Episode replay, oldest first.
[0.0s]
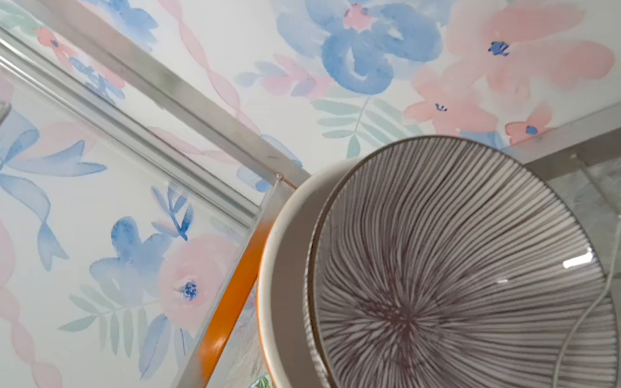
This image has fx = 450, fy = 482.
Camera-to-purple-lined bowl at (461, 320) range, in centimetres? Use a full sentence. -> Along the camera's viewing axis, the purple-lined bowl at (461, 320) is 19 cm out.
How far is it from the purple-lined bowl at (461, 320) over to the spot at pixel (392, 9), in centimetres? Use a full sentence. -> A string stretched from the purple-lined bowl at (461, 320) to the spot at pixel (392, 9) would measure 22 cm.
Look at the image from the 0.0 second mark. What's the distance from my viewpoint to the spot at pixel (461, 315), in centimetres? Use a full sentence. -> The depth at the spot at pixel (461, 315) is 19 cm.
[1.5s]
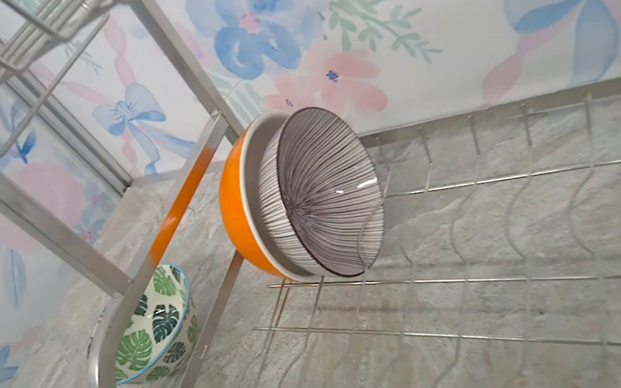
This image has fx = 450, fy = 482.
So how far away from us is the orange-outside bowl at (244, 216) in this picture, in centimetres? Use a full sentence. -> From the lens, the orange-outside bowl at (244, 216) is about 28 cm away.
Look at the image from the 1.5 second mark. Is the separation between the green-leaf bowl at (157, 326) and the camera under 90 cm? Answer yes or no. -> Yes
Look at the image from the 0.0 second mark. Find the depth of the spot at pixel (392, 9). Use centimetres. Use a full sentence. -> Measured from the camera, the spot at pixel (392, 9) is 34 cm away.
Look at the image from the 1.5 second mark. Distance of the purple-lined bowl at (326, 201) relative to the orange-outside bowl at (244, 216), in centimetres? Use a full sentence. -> distance from the orange-outside bowl at (244, 216) to the purple-lined bowl at (326, 201) is roughly 10 cm
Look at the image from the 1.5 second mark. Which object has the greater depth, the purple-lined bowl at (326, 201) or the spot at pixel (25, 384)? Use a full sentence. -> Given the purple-lined bowl at (326, 201) and the spot at pixel (25, 384), the farther one from the lens is the spot at pixel (25, 384).
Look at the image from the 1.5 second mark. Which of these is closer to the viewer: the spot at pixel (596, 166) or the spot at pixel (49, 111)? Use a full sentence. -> From the camera's viewpoint, the closer of the spot at pixel (596, 166) and the spot at pixel (49, 111) is the spot at pixel (596, 166).
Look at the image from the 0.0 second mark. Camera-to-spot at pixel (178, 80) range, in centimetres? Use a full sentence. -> From where the picture was taken, the spot at pixel (178, 80) is about 22 cm away.
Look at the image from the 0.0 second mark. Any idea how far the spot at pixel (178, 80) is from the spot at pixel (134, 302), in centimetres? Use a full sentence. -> Going straight from the spot at pixel (178, 80) to the spot at pixel (134, 302) covers 48 cm.
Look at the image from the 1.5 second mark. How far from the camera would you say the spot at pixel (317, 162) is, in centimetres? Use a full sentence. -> The camera is separated from the spot at pixel (317, 162) by 36 cm.
